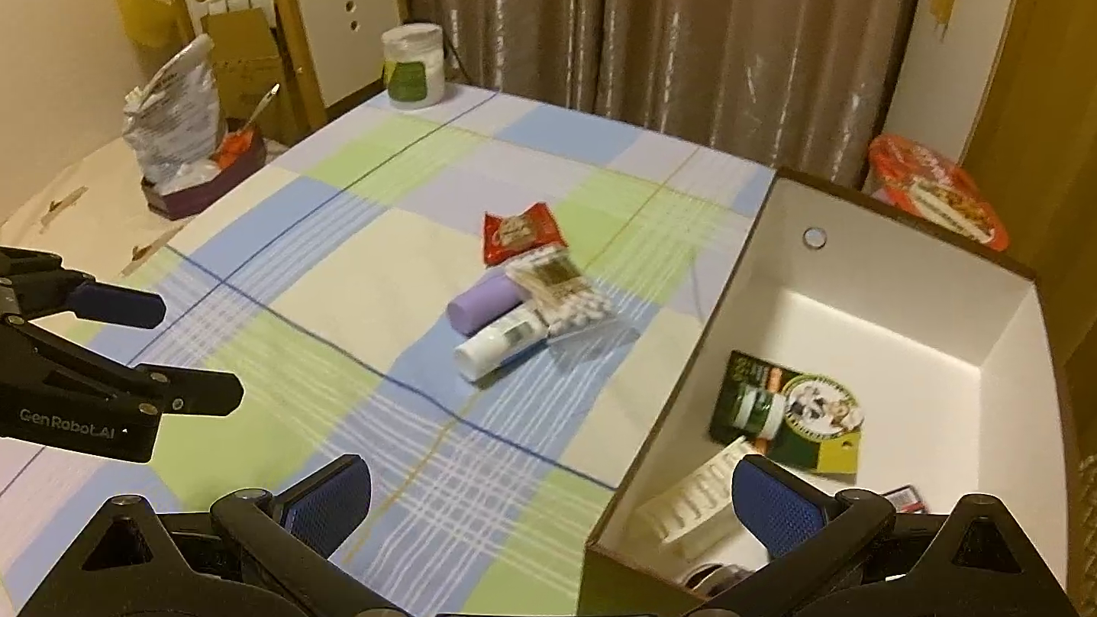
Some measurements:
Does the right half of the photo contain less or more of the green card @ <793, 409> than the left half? more
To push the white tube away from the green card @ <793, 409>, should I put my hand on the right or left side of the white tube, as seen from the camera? right
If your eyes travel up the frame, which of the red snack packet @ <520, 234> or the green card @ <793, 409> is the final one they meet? the red snack packet
